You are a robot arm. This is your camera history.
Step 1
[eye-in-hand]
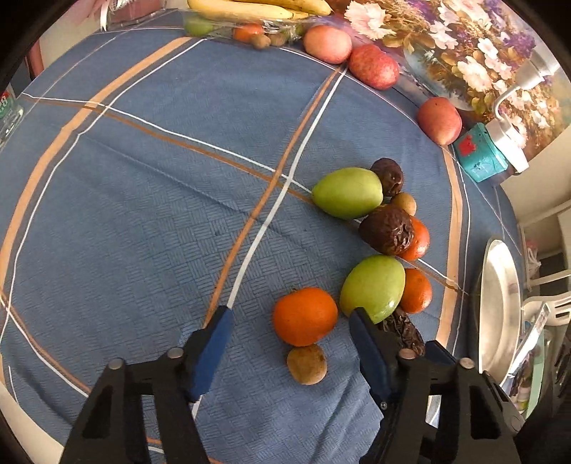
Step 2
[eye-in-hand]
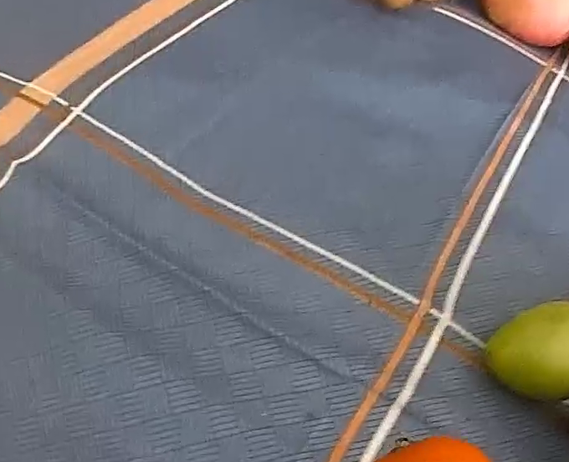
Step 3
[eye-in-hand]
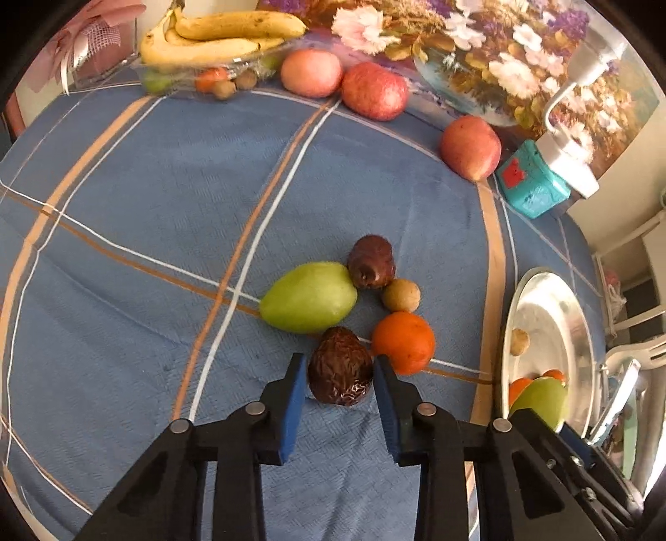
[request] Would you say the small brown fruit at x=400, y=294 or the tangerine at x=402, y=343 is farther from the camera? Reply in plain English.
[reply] Checking the small brown fruit at x=400, y=294 against the tangerine at x=402, y=343, the farther from the camera turns out to be the small brown fruit.
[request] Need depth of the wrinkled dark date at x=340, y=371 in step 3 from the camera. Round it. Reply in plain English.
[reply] The wrinkled dark date at x=340, y=371 in step 3 sits 12 cm from the camera.
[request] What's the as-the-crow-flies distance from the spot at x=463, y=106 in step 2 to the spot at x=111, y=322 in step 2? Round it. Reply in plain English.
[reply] The distance from the spot at x=463, y=106 in step 2 to the spot at x=111, y=322 in step 2 is 21 cm.
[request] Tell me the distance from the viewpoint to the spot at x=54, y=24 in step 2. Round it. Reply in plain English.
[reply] The z-distance from the camera to the spot at x=54, y=24 in step 2 is 29 cm.
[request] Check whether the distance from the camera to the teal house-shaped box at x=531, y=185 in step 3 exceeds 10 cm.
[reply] yes
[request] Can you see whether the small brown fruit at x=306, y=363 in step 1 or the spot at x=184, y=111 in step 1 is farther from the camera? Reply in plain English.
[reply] Of the two, the small brown fruit at x=306, y=363 in step 1 and the spot at x=184, y=111 in step 1, the farther is the spot at x=184, y=111 in step 1.
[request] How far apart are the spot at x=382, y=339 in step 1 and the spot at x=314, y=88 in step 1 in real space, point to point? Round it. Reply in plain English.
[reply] Taking depth into account, the spot at x=382, y=339 in step 1 and the spot at x=314, y=88 in step 1 are 25 cm apart.
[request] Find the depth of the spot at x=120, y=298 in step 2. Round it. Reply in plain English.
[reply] The range from the camera to the spot at x=120, y=298 in step 2 is 19 cm.
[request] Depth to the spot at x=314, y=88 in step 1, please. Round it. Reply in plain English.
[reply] In camera coordinates, the spot at x=314, y=88 in step 1 has a depth of 20 cm.
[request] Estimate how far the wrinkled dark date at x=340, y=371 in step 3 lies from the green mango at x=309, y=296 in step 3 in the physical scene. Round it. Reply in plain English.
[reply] Straight-line distance, the green mango at x=309, y=296 in step 3 to the wrinkled dark date at x=340, y=371 in step 3: 4 cm.
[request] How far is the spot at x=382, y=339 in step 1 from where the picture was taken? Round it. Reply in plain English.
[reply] From where the picture was taken, the spot at x=382, y=339 in step 1 is about 8 cm away.
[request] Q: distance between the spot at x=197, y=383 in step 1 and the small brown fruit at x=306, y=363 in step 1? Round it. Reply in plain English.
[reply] From the spot at x=197, y=383 in step 1 to the small brown fruit at x=306, y=363 in step 1 it is 7 cm.
